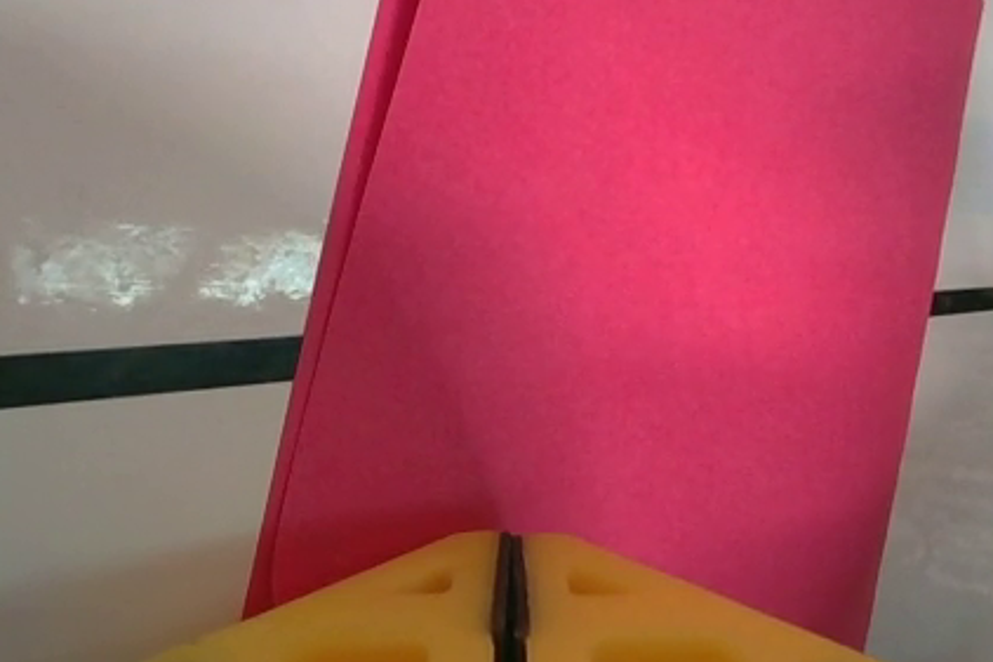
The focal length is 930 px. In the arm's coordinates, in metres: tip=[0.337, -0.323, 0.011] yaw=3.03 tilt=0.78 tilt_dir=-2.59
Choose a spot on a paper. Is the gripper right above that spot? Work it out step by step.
Paper: at (634, 248)
Going straight down, the gripper lands at: (491, 566)
Offset right in the picture: about 0.020 m
Offset up in the picture: about 0.032 m
Picture right, in the arm's axes = (cos(yaw), sin(yaw)) = (cos(3.03), sin(3.03)) = (-0.994, 0.111)
Picture up, in the arm's axes = (-sin(yaw), cos(yaw)) = (-0.111, -0.994)
Move = offset right * picture right + offset up * picture up = 0.020 * (-0.994, 0.111) + 0.032 * (-0.111, -0.994) = (-0.023, -0.030) m
Target = tip + move = (0.337, -0.323) + (-0.023, -0.030) = (0.314, -0.353) m
Distance to move = sqrt((-0.023)^2 + (-0.030)^2) = 0.038 m
Lined up (within 0.02 m)? 0.038 >= 0.02, so no
